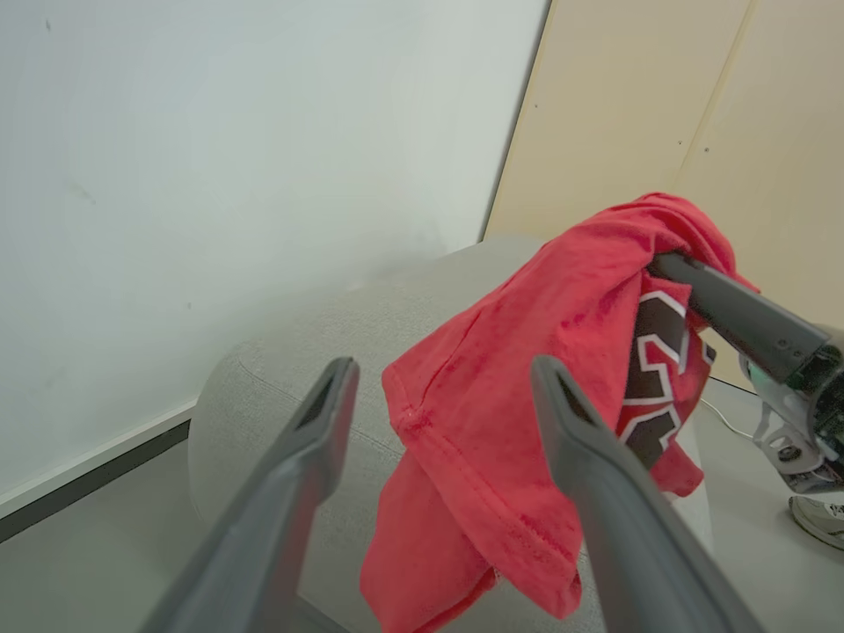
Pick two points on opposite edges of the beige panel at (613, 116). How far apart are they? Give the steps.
Actual size ≈ 57.1 cm
Opposite edges: (526, 91), (692, 139)
Size in pixels = sqrt((692 - 526)^2 + (139 - 91)^2) = 173 px
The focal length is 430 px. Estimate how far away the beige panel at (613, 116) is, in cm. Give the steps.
Depth = focal length * actual size / size in pixels = 430 * 57.1 / 173 = 141.9 cm
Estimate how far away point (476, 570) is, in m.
0.15
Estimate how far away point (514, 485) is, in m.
0.15
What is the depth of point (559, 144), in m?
1.52
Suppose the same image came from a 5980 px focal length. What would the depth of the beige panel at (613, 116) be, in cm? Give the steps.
Depth = focal length * actual size / size in pixels = 5980 * 57.1 / 173 = 1973.7 cm
